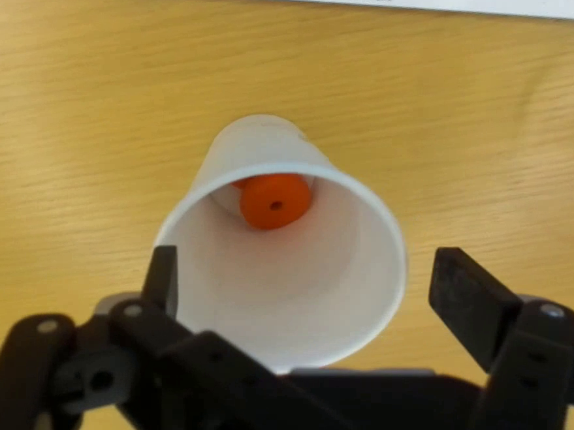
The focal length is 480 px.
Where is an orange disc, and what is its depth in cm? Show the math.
Position in the image: (277, 199)
Edge pixels: (239, 206), (311, 197)
Size in the image = sqrt((311 - 239)**2 + (206 - 197)**2) = 73 px
Actual size ~ 3.8 cm
Depth = focal length * actual size / size in the image = 480 * 3.8 / 73 = 25.0 cm
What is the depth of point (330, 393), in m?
0.090
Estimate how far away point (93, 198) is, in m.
0.274
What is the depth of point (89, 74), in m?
0.244
